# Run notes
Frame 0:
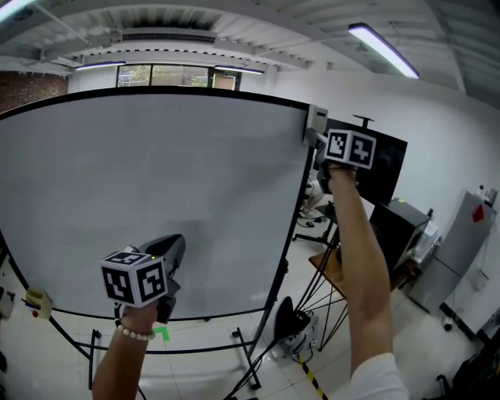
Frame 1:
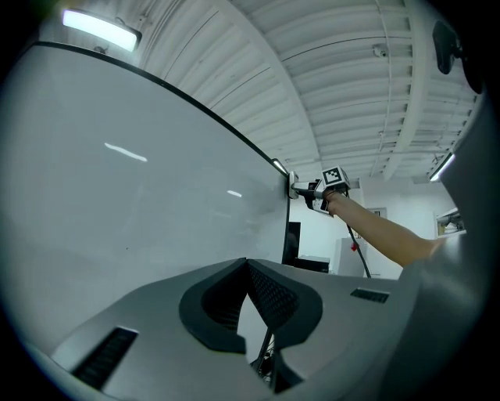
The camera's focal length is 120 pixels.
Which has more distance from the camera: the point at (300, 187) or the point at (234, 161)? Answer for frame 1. The more distant is the point at (300, 187).
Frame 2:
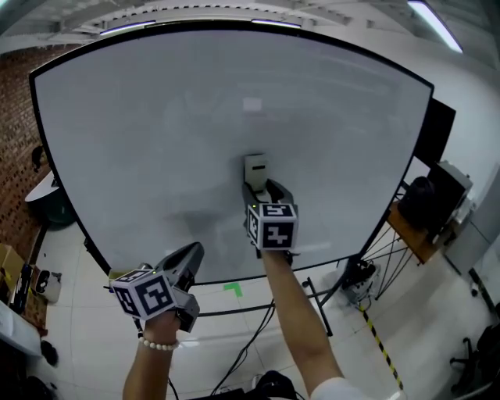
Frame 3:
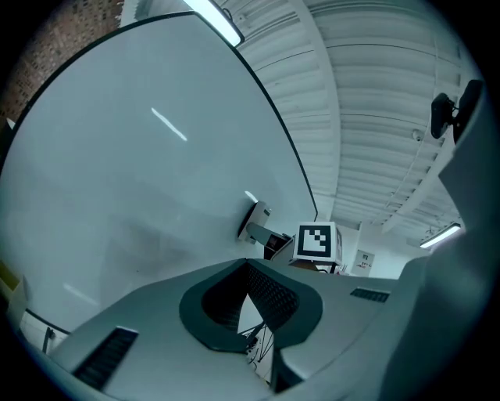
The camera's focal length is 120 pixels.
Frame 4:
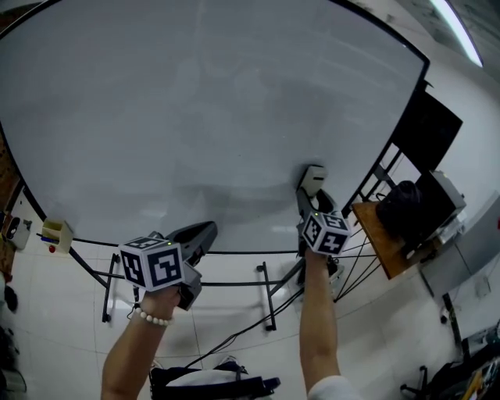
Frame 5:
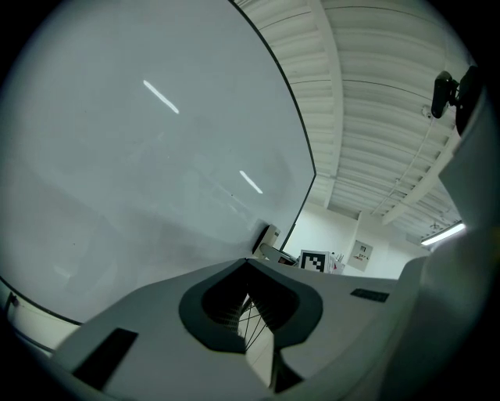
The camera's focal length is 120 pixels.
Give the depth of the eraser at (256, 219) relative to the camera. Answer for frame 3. 11.7 inches, roughly.
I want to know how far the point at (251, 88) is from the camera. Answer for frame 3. Close to 10.8 inches.
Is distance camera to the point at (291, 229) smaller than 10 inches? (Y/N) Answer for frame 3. N
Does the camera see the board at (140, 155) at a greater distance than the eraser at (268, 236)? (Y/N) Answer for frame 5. N
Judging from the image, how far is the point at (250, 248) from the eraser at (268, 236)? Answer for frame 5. That's roughly 2.8 inches.
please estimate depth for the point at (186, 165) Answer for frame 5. It's roughly 7.4 inches from the lens.
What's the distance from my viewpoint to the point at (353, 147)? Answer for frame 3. I'd say 49.3 inches.
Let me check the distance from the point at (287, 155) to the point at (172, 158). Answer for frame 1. My estimate is 91.6 inches.
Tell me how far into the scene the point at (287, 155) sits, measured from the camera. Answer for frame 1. 87.4 inches, roughly.
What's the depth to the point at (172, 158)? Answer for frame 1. 8.2 inches from the camera.
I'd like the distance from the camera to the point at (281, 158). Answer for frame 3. 15.9 inches, roughly.
